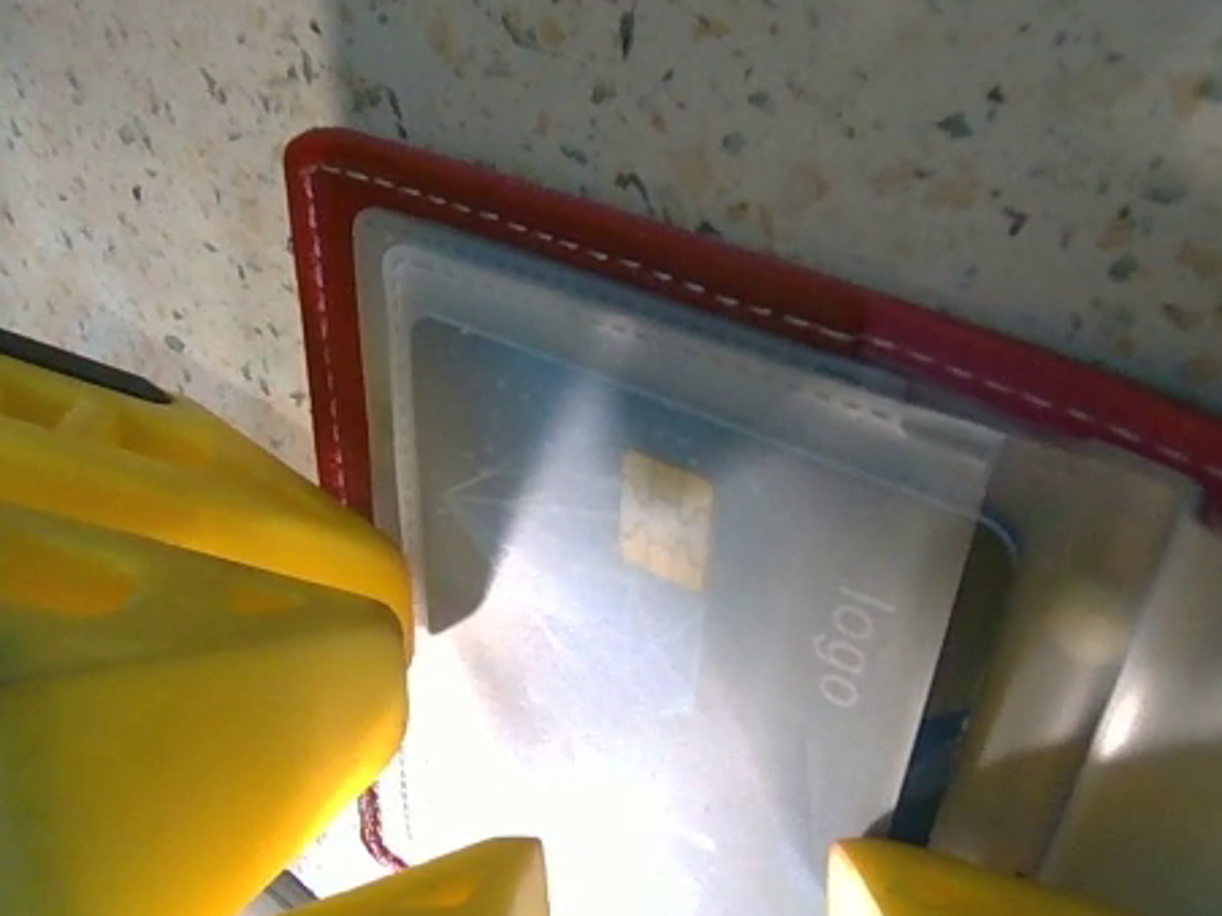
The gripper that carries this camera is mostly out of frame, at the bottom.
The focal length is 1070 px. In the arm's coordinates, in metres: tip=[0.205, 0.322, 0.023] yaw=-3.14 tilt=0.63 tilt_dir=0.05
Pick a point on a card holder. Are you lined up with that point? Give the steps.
Card holder: at (619, 242)
Going straight down, the gripper lands at: (741, 835)
Error right in the picture ≈ -0.015 m
Error up in the picture ≈ 0.053 m
Picture right, in the arm's axes = (cos(yaw), sin(yaw)) = (cos(-3.14), sin(-3.14)) = (-1.000, -0.002)
Picture up, in the arm's axes = (-sin(yaw), cos(yaw)) = (0.002, -1.000)
Move = error right × picture right + error up × picture up = -0.015 × (-1.000, -0.002) + 0.053 × (0.002, -1.000) = (0.015, -0.053) m
Target = tip + move = (0.205, 0.322) + (0.015, -0.053) = (0.220, 0.269) m
Length of the move = √(0.015² + (-0.053)²) = 0.055 m
Lined up (within 0.02 m)? 0.055 ≥ 0.02, so no
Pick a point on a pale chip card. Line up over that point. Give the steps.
Pale chip card: at (673, 621)
Going straight down, the gripper lands at: (741, 835)
Error right in the picture ≈ -0.007 m
Error up in the picture ≈ 0.022 m
Picture right, in the arm's axes = (cos(yaw), sin(yaw)) = (cos(-3.14), sin(-3.14)) = (-1.000, -0.002)
Picture up, in the arm's axes = (-sin(yaw), cos(yaw)) = (0.002, -1.000)
Move = error right × picture right + error up × picture up = -0.007 × (-1.000, -0.002) + 0.022 × (0.002, -1.000) = (0.007, -0.022) m
Target = tip + move = (0.205, 0.322) + (0.007, -0.022) = (0.212, 0.300) m
Length of the move = √(0.007² + (-0.022)²) = 0.023 m
Lined up before moving (within 0.02 m)? 0.023 ≥ 0.02, so no
